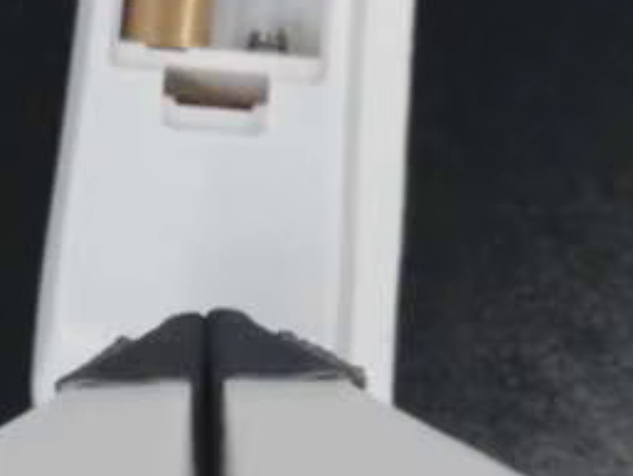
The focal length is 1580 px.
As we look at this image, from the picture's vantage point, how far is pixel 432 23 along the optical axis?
0.851ft

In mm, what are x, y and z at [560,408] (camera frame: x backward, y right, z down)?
(-245, 38, 26)

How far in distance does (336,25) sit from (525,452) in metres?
0.071

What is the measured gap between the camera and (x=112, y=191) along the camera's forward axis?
0.220 metres

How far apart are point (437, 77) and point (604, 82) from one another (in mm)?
27

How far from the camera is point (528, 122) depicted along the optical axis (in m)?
0.256

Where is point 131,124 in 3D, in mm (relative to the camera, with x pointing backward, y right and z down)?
(-224, -26, -16)

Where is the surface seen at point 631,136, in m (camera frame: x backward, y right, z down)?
(-0.257, 0.051, -0.016)

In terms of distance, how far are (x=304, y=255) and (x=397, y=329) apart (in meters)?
0.032

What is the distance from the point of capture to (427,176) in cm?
25.3

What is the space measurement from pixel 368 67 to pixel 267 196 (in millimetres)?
33

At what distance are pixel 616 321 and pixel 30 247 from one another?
0.304 feet

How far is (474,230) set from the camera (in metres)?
0.251

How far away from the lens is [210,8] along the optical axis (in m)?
0.234

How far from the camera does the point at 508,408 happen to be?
245mm

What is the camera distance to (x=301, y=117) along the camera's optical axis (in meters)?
0.226

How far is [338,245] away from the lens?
8.74 inches

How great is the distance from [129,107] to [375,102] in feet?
0.137
